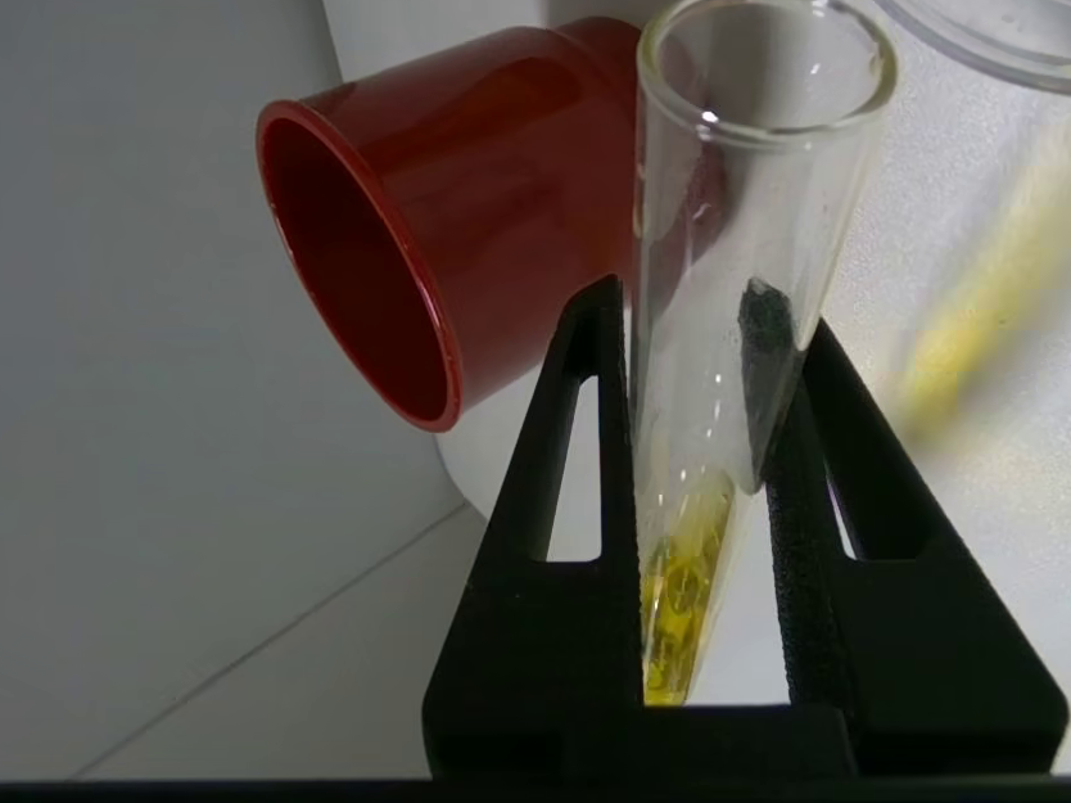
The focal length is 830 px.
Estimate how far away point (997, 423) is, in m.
0.19
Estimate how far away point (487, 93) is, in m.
0.18
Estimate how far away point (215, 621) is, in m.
0.47
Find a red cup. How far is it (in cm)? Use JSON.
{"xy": [448, 168], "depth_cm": 16.7}
